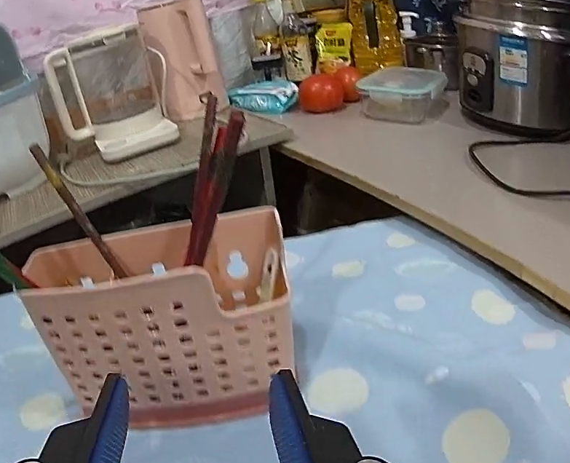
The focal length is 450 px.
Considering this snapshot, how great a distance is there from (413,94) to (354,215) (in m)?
0.268

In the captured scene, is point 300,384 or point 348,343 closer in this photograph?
point 300,384

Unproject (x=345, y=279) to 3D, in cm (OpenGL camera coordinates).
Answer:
(6.6, -5.0, -48.4)

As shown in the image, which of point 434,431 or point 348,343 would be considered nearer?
point 434,431

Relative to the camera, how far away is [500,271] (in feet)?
1.545

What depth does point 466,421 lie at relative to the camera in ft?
0.996

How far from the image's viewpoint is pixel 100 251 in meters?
0.313

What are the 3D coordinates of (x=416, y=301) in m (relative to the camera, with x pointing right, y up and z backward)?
(0.133, -0.067, -0.436)

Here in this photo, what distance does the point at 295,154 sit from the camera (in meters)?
0.732

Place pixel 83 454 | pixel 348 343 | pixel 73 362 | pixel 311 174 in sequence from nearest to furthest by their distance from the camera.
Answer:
1. pixel 83 454
2. pixel 73 362
3. pixel 348 343
4. pixel 311 174

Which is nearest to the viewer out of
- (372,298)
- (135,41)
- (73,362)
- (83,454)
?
(83,454)

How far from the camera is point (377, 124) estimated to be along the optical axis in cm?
80.1

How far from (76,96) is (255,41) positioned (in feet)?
1.741

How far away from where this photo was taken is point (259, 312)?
0.968 ft

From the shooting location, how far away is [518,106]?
66.9cm

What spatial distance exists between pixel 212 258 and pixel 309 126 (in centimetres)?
54.3

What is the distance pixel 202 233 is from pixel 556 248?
0.392 meters

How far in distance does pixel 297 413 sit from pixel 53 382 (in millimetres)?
373

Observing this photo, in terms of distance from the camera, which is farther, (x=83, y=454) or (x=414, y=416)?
(x=414, y=416)

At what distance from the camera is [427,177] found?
0.600m

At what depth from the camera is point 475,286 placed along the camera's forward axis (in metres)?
0.449

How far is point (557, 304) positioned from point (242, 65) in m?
0.899

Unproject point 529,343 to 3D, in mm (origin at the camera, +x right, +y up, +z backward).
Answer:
(235, -96, -372)
